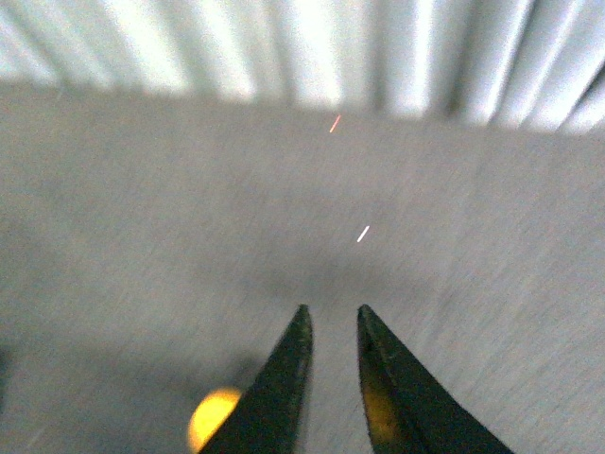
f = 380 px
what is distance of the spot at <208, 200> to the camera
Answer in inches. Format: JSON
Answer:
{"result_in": 18.3}
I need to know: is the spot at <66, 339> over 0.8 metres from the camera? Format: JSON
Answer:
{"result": false}
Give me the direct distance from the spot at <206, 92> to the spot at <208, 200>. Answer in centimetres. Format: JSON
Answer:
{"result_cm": 23.8}
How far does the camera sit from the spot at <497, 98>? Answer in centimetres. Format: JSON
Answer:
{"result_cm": 46.2}
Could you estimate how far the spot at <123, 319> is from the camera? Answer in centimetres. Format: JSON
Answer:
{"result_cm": 38.5}
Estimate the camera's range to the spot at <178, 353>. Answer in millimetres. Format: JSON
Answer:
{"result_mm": 356}
